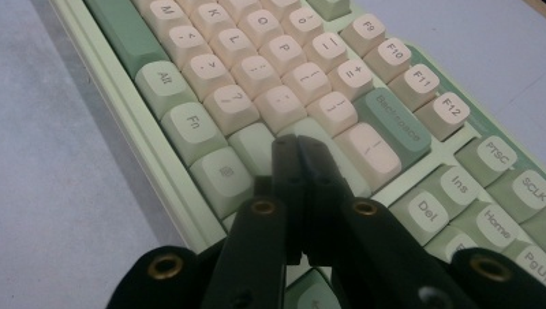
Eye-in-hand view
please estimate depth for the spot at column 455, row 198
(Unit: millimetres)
About 115 millimetres from the camera.
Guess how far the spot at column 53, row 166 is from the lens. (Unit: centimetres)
The spot at column 53, row 166 sits about 12.0 centimetres away.
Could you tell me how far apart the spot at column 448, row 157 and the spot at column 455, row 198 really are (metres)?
Estimated: 0.024 metres.
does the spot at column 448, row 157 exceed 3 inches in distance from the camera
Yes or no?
yes
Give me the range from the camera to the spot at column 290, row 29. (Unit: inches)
That's 5.7 inches.
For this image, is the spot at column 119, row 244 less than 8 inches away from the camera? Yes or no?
yes
